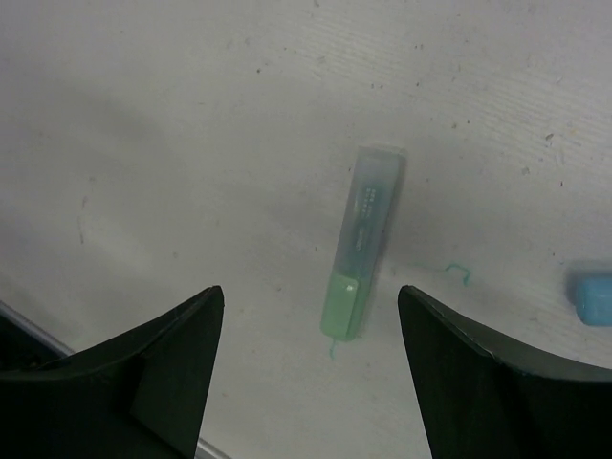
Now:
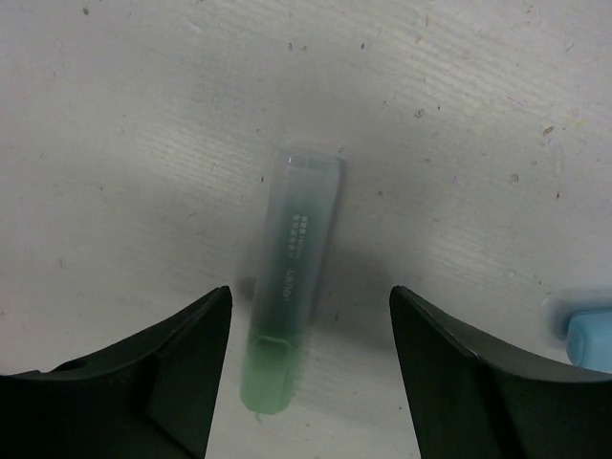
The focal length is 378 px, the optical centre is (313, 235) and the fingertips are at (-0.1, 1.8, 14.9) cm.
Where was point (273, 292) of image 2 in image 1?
[348, 244]
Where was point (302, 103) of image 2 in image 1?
[378, 120]
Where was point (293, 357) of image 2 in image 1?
[360, 294]
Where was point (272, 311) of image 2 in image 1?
[346, 258]
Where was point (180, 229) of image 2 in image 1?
[292, 202]
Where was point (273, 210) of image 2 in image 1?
[353, 188]
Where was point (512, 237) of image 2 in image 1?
[527, 215]
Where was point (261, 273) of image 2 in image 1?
[341, 231]
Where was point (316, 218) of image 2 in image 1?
[381, 193]
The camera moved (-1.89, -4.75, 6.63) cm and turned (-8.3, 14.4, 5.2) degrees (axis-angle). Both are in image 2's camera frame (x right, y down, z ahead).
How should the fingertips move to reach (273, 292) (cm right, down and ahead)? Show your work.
Same point in image 1: (348, 244)
Lens distortion: small
Corrected for the turn = (348, 244) rotated by (8.3, -14.4, -5.2) degrees = (250, 190)
Shift in y = 190 - 292 = -102 px
Pixels from centre = 190 - 235 = -45 px
Depth = (focal length * move down - pixels from centre * move ahead) / shift = (378 * (-4.75) - (-45) * 6.63) / (-102) = (-1795.5 - (-298.35)) / (-102) = -1497.15 / (-102) = 14.7 cm
Right of the camera = (x - centre x) * depth / focal length = (273 - 313) * 14.7 / 378 = -1.6 cm
Down from the camera = (y - centre y) * depth / focal length = (292 - 235) * 14.7 / 378 = 2.2 cm
From the fingertips = (right, down, depth) - fingertips = (-1.6, 2.2, 14.7) - (-0.1, 1.8, 14.9) = (-1.5, 0.4, -0.2) cm
Between the fingers? yes
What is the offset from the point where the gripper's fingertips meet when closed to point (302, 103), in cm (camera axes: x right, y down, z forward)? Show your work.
Same point in image 1: (378, 120)
Lens distortion: small
Corrected for the turn = (378, 120) rotated by (8.3, -14.4, -5.2) degrees = (269, 57)
Shift in y = 57 - 103 = -46 px
Pixels from centre = 57 - 235 = -178 px
Depth = (focal length * move down - pixels from centre * move ahead) / shift = (378 * (-4.75) - (-178) * 6.63) / (-46) = (-1795.5 - (-1180.14)) / (-46) = -615.36 / (-46) = 13.4 cm
Right of the camera = (x - centre x) * depth / focal length = (302 - 313) * 13.4 / 378 = -0.4 cm
Down from the camera = (y - centre y) * depth / focal length = (103 - 235) * 13.4 / 378 = -4.7 cm
From the fingertips = (right, down, depth) - fingertips = (-0.4, -4.7, 13.4) - (-0.1, 1.8, 14.9) = (-0.3, -6.5, -1.5) cm
Between the fingers? no
